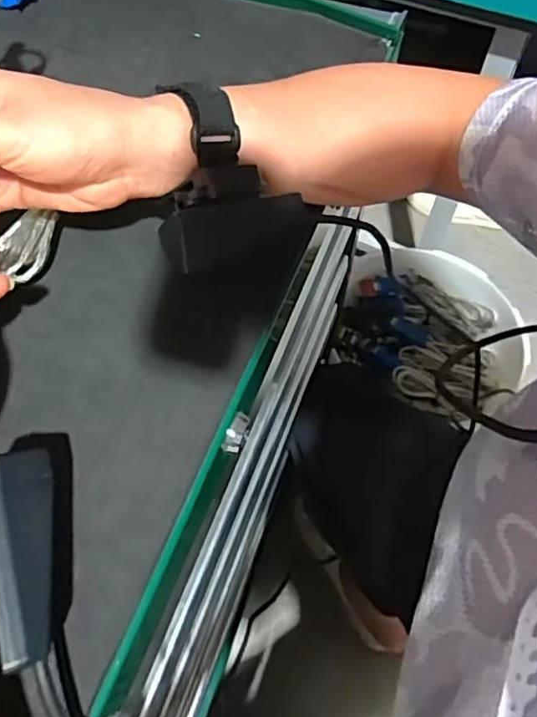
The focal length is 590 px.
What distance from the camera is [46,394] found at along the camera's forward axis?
31.1cm

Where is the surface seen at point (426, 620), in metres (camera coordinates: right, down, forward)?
(0.069, 0.107, 0.329)

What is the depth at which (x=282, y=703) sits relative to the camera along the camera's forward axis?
1.070m

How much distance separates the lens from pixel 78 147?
0.802 feet

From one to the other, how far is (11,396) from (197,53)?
0.297 meters

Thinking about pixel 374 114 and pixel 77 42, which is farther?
pixel 77 42

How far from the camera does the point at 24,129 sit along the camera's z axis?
0.232 m

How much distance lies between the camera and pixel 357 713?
1.073m

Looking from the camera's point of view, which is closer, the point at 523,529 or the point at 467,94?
the point at 523,529

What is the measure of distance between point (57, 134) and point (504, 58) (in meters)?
0.716

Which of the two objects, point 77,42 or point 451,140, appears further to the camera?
point 77,42

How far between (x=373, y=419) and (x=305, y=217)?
43.1 cm

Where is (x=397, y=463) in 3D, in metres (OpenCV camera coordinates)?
(0.133, 0.091, 0.716)

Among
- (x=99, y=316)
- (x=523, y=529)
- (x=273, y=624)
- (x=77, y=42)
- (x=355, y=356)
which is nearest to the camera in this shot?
(x=523, y=529)

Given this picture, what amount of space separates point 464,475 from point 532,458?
0.042 m

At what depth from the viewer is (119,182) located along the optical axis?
0.277m

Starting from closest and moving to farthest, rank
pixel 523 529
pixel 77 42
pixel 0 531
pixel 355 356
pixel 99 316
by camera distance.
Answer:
1. pixel 0 531
2. pixel 523 529
3. pixel 99 316
4. pixel 77 42
5. pixel 355 356

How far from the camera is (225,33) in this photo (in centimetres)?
43.5

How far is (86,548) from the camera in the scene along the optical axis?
11.22 inches

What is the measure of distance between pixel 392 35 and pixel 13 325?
35.1 cm

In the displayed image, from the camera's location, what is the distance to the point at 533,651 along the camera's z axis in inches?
9.98

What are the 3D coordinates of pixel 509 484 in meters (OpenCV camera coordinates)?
(0.105, 0.046, 0.306)

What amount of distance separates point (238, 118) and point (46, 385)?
0.169 m
